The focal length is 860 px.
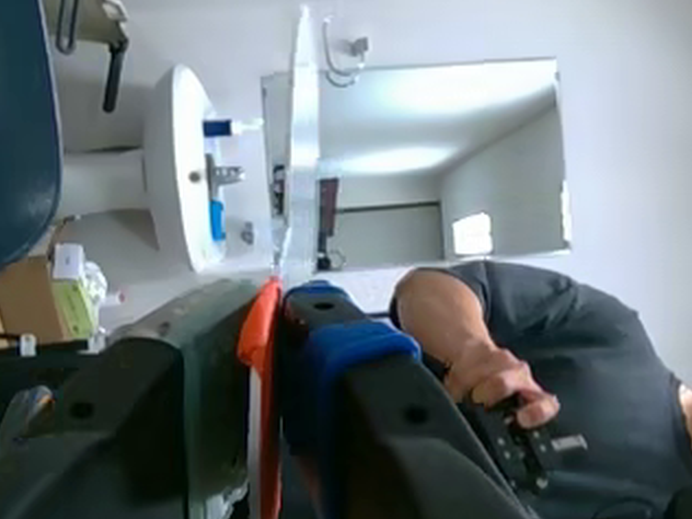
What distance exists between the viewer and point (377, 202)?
305.1 centimetres

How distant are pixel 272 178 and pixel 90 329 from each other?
80.2 cm

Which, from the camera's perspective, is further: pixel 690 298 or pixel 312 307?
pixel 690 298

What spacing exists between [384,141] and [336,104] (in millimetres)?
276

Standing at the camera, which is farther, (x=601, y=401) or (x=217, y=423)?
(x=601, y=401)

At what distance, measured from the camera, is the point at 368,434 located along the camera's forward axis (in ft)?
0.270

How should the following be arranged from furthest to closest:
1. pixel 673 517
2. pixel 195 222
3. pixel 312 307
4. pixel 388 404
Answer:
1. pixel 195 222
2. pixel 673 517
3. pixel 312 307
4. pixel 388 404

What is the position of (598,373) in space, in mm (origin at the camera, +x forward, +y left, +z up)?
(1113, -331, -149)

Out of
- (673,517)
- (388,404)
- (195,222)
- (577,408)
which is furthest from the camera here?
(195,222)

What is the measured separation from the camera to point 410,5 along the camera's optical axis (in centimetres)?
264.0

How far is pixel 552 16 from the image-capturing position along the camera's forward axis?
2657mm

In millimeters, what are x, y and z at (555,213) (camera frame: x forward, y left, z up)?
(2687, -654, 143)

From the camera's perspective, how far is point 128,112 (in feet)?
8.075

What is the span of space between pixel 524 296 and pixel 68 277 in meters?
1.262

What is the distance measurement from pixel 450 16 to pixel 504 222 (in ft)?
2.442

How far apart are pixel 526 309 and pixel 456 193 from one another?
2005 mm

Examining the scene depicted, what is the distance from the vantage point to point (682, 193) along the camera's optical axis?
264.9 centimetres

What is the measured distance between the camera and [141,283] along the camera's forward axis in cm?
243.5

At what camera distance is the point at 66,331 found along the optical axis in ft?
6.591

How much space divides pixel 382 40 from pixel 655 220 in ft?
3.306

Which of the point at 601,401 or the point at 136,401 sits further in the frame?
the point at 601,401

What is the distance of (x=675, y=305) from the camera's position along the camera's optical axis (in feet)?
8.651

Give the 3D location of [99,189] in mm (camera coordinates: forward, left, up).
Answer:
(2309, 658, 186)
